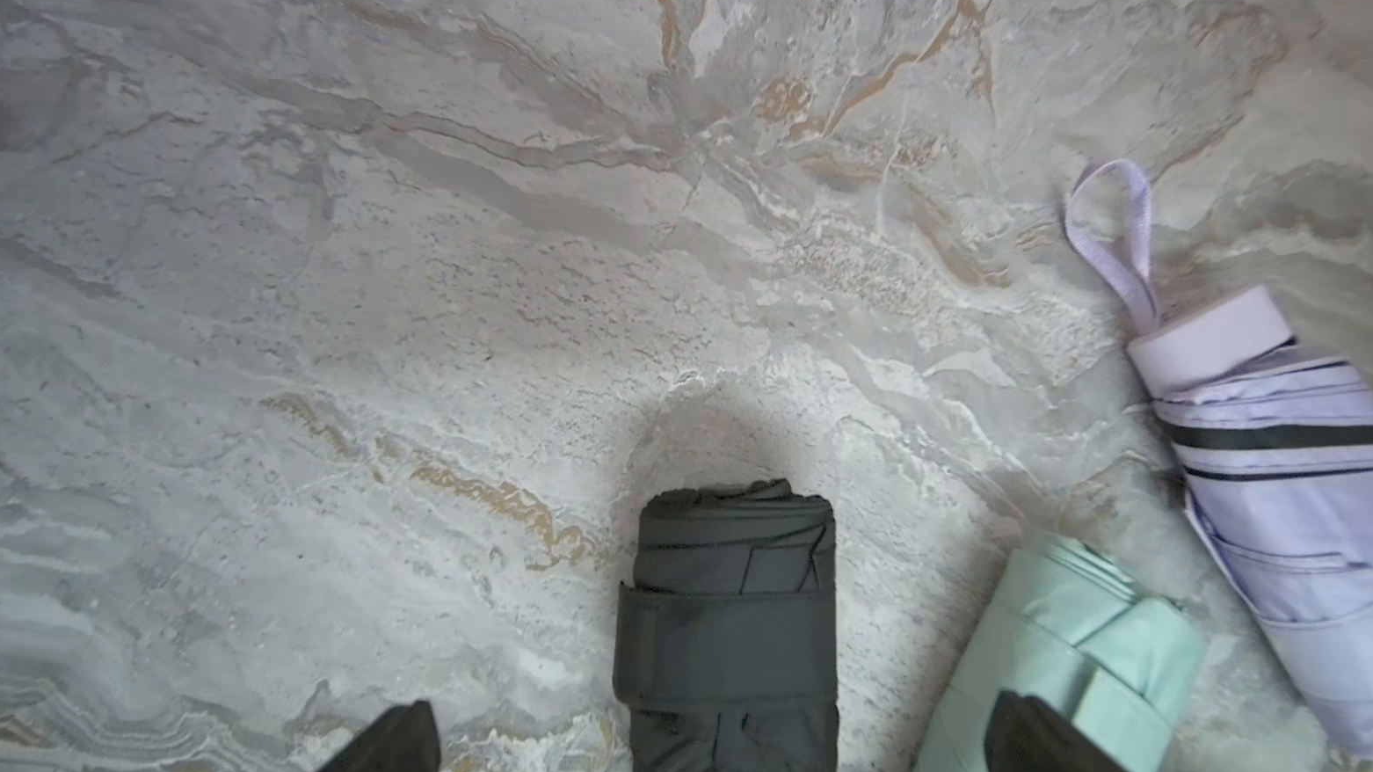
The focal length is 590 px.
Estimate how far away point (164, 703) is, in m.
0.18
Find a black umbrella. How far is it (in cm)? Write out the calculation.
Position in the image: (728, 667)
Edge pixels: (615, 695), (838, 689)
Size in pixels = sqrt((838 - 615)^2 + (695 - 689)^2) = 223 px
Actual size: about 6.9 cm
Depth = focal length * actual size / size in pixels = 590 * 6.9 / 223 = 18.3 cm
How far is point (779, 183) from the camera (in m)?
0.23
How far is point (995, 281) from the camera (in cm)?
24.1
